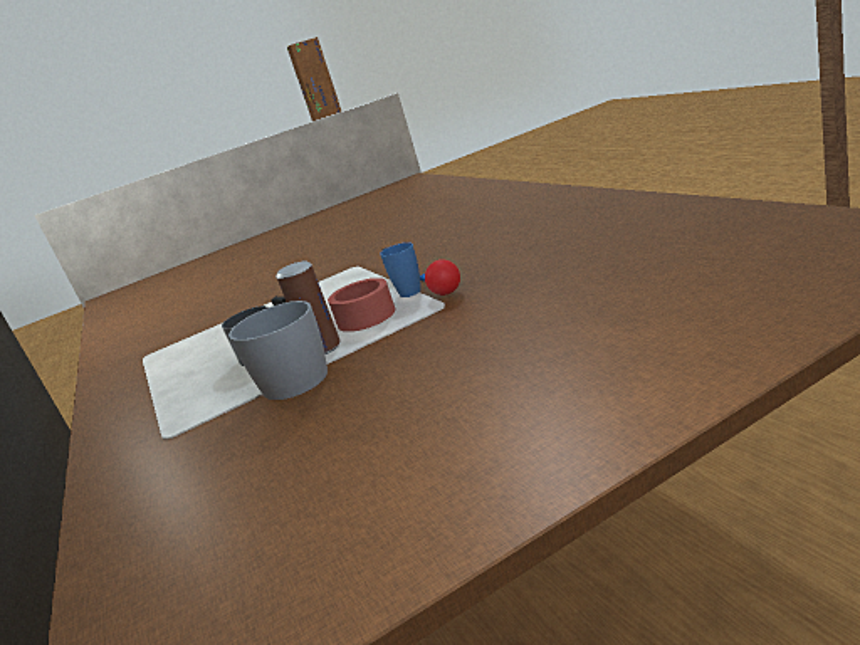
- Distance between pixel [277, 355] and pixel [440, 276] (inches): 11.8
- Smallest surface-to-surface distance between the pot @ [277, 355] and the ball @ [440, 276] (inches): 8.1
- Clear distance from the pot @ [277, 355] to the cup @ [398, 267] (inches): 7.8
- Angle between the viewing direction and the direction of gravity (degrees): 68
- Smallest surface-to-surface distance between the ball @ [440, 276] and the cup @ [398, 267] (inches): 1.1
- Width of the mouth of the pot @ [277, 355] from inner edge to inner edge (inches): 4.2
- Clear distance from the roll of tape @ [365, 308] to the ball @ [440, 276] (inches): 2.3
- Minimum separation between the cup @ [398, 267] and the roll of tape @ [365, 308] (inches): 0.7
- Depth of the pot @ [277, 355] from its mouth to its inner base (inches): 3.7
